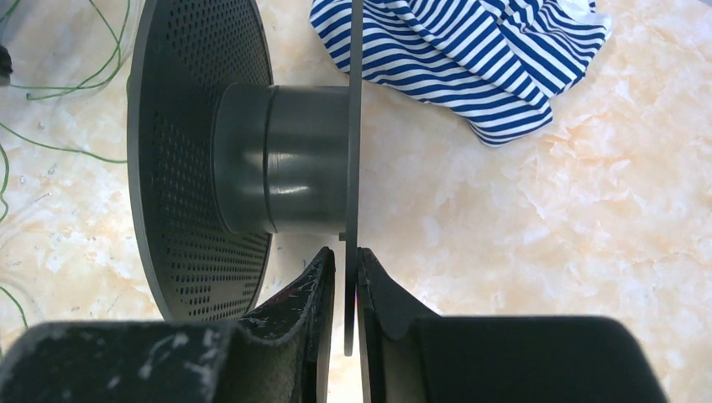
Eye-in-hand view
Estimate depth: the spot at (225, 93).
Around 161 mm
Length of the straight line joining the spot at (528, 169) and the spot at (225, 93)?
Around 251 mm
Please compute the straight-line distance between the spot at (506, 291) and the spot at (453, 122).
Around 148 mm
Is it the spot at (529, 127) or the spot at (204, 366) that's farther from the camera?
The spot at (529, 127)
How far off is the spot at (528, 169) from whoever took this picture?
Around 306 mm
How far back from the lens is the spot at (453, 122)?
Around 307 mm
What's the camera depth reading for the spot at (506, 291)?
Around 299 mm
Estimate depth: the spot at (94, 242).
Around 296 mm
